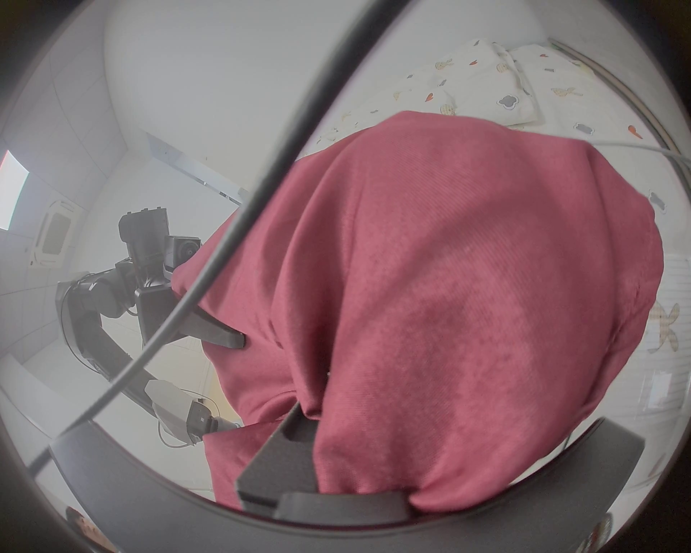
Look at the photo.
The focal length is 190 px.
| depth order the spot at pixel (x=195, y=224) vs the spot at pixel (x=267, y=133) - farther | the spot at pixel (x=195, y=224) |
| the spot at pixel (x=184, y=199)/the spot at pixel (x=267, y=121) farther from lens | the spot at pixel (x=184, y=199) |
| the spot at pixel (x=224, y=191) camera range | 9.0 feet |
